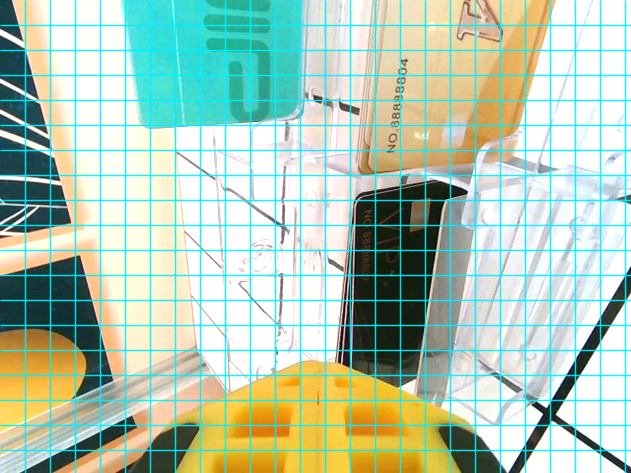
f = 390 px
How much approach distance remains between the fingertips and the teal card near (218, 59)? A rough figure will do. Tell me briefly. 0.06 meters in the pointing direction.
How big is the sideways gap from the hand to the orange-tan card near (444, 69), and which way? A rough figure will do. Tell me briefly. 0.03 meters right.
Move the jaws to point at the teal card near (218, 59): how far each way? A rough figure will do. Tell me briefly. About 0.03 meters left and 0.07 meters up.
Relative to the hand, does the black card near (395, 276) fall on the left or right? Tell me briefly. Right!
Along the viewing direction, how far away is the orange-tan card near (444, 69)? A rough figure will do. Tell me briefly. Estimated at 0.10 meters.
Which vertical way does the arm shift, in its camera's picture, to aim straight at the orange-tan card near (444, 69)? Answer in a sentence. That's a move up.
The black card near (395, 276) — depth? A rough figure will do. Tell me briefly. Somewhere near 0.14 meters.
